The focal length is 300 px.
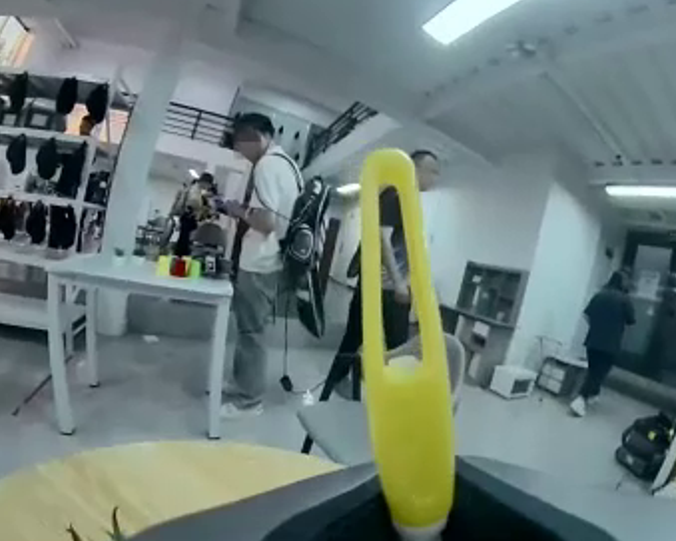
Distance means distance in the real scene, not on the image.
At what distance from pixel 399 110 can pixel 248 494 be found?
11.158 feet

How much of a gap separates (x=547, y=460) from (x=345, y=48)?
3762 millimetres

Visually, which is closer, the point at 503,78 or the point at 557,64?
the point at 557,64

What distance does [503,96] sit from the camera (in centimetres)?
241.6

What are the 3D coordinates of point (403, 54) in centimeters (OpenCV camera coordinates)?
(47.9, -193.6, 240.1)

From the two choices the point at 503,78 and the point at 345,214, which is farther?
the point at 345,214

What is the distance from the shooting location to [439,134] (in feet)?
10.48

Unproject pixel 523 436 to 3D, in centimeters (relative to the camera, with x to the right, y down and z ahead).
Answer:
(135.8, 125.6, 176.2)

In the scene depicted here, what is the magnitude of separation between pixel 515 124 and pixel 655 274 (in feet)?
10.63

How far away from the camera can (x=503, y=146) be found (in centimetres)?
330.8

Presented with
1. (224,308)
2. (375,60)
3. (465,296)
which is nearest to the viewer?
(224,308)

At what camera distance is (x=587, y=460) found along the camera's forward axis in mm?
1402

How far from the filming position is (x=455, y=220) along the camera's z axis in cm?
394.6

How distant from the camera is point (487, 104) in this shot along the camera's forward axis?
8.683 ft

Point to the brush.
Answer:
[411, 346]

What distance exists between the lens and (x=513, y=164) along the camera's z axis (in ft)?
10.46

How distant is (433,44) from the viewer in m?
2.14

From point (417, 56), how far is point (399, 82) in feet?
1.61
